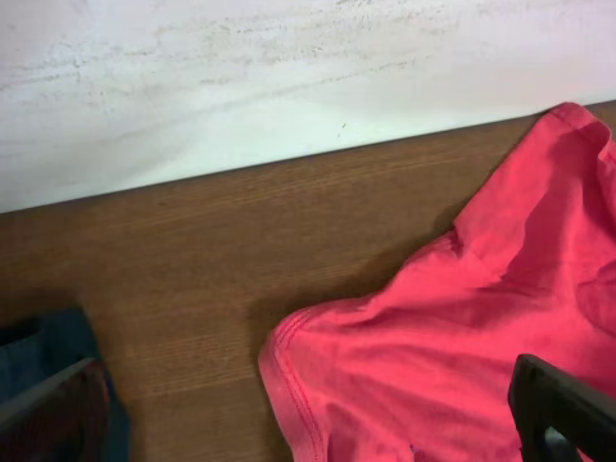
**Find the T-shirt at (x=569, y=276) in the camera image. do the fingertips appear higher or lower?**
lower

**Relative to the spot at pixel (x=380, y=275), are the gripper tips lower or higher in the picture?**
lower

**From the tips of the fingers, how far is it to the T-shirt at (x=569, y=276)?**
approx. 26.3 centimeters

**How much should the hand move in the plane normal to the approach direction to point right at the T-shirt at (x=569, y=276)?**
right: 17.9 centimeters; down: 8.2 centimeters

